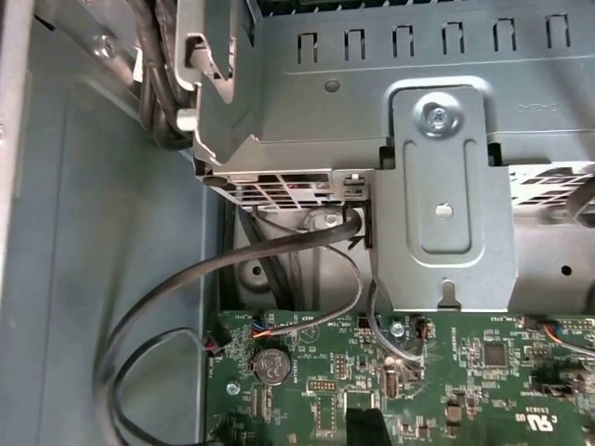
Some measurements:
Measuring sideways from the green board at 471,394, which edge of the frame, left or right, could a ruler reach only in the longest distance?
left
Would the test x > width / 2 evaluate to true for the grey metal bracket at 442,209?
yes
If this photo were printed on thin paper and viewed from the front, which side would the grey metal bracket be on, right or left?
right
